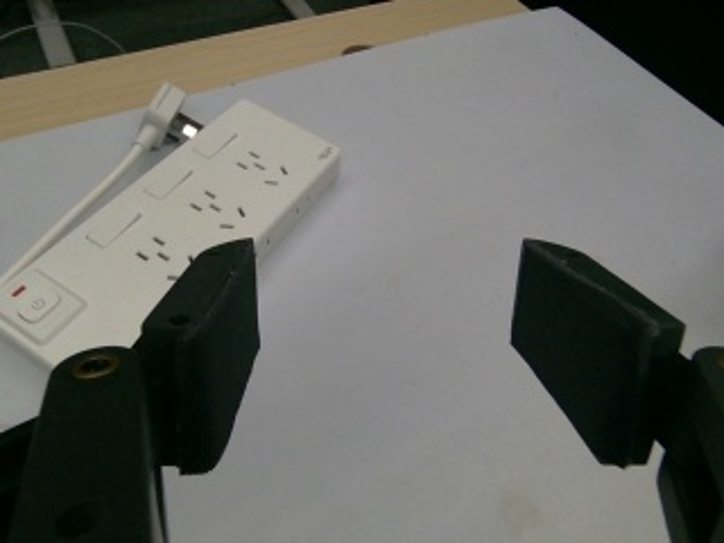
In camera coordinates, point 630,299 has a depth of 80 mm.
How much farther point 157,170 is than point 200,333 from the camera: 223 mm.
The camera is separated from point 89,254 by 259 mm.
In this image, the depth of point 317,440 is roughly 248 mm.
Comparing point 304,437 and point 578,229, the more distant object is point 578,229.
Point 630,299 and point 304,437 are 199 mm apart.
